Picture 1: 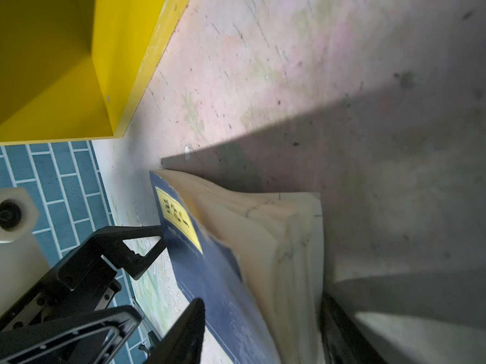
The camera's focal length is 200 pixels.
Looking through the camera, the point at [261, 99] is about 9.8 centimetres away.
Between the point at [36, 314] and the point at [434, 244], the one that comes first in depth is the point at [434, 244].
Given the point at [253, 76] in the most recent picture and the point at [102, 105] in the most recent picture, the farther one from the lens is the point at [102, 105] in the most recent picture.
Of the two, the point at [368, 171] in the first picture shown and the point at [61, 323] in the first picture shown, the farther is the point at [61, 323] in the first picture shown.
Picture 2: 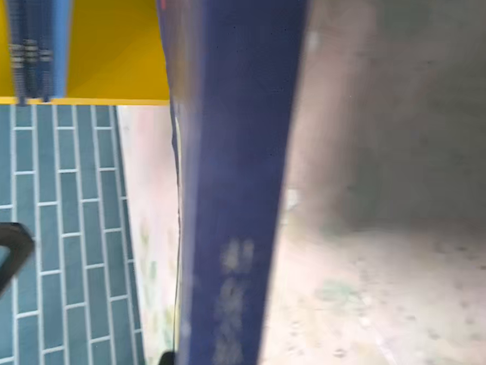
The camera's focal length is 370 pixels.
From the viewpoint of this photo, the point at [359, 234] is 20.8 centimetres away.
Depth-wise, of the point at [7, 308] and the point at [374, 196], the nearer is the point at [374, 196].
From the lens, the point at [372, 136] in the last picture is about 19.5 centimetres away.
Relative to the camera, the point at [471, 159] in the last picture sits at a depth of 15.5 centimetres.
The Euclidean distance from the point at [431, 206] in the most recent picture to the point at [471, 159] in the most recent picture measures 2.5 centimetres.
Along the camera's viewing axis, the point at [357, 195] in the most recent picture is 20.7 centimetres out.
